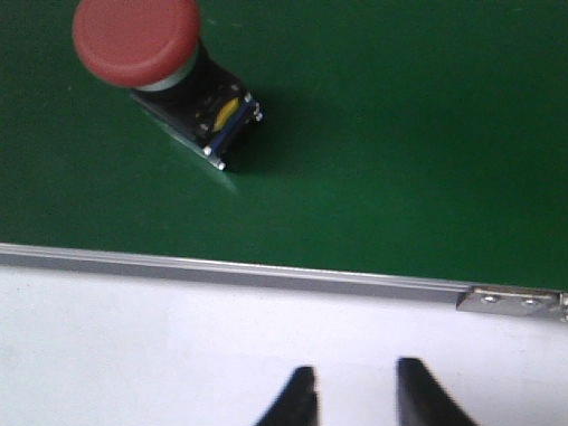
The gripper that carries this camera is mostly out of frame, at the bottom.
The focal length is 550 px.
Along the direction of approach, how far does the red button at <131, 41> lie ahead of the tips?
0.072 meters
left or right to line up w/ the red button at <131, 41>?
left
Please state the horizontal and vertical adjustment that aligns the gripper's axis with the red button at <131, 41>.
0.067 meters to the left, then 0.072 meters up
